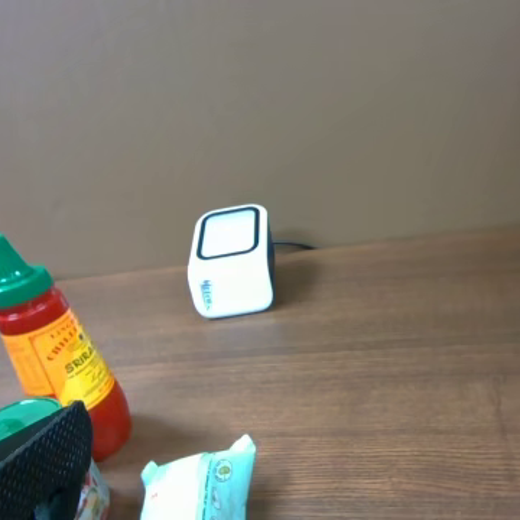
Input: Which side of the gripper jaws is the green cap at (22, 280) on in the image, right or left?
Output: left
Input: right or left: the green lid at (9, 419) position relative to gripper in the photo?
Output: left
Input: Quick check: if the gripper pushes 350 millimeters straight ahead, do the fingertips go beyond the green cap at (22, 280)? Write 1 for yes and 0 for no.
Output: 1
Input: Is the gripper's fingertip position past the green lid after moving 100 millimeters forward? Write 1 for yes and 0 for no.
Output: 0
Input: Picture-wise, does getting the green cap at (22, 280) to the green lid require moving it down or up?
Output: down
